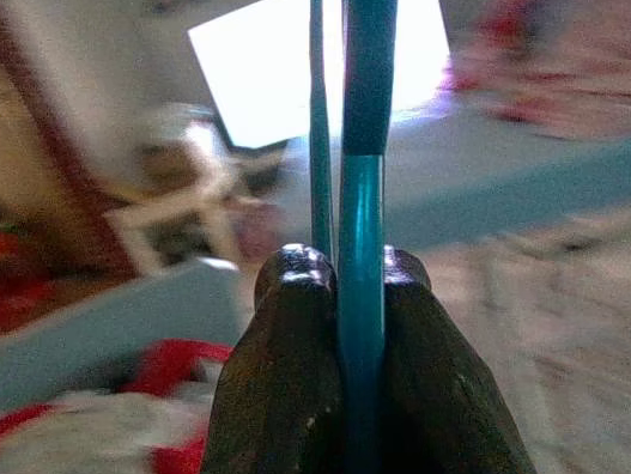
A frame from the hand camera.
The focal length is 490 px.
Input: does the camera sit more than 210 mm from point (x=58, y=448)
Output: yep
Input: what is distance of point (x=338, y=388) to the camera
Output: I'd say 6.2 cm.
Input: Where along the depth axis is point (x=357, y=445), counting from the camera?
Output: I'd estimate 6.4 cm.
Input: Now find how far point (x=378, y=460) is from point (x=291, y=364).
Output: The distance is about 1.8 cm.
